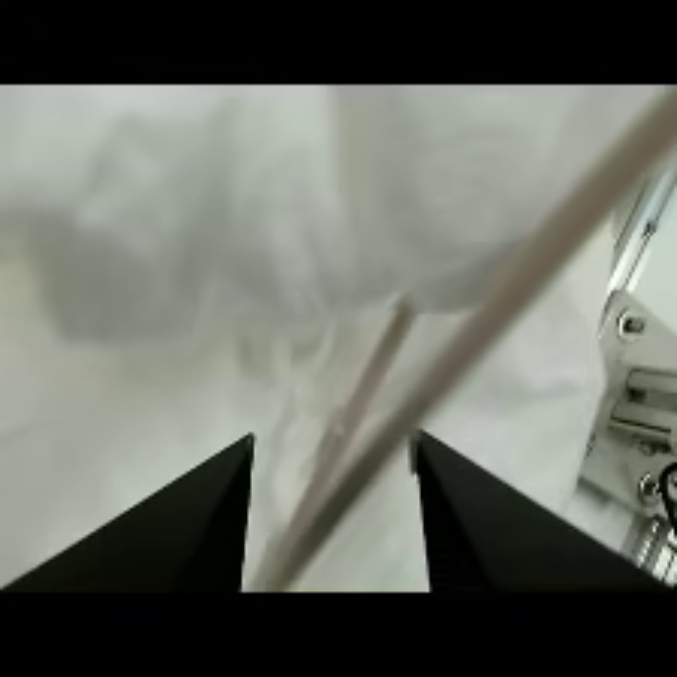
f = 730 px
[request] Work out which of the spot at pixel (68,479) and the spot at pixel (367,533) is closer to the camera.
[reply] The spot at pixel (68,479)
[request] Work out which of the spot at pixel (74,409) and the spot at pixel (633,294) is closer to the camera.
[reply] The spot at pixel (74,409)
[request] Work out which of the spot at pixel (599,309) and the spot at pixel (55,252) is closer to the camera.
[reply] The spot at pixel (55,252)
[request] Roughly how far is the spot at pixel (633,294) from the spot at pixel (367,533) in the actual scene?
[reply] Approximately 21.1 centimetres
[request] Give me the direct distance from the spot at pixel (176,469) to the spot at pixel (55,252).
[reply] Approximately 10.1 centimetres
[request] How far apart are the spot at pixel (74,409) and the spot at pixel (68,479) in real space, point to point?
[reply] Approximately 2.8 centimetres
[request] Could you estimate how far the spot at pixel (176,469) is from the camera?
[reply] Approximately 30.4 centimetres
